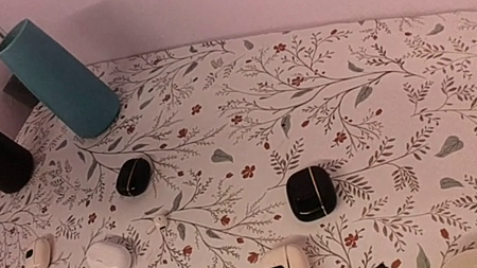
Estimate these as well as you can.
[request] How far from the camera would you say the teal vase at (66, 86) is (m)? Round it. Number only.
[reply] 0.51
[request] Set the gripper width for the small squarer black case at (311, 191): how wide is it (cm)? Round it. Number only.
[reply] 4
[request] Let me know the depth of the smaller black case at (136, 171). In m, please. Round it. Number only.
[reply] 0.45
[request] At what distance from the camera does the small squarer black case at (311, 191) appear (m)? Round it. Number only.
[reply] 0.32
